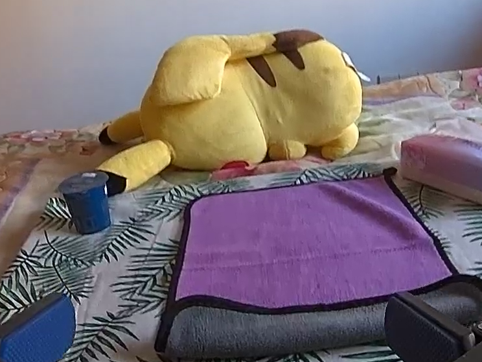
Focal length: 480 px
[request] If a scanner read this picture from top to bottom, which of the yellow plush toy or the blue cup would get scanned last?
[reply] The blue cup
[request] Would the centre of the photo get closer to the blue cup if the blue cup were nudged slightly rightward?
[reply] Yes
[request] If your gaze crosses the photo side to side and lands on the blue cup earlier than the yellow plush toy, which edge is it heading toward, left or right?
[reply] Right
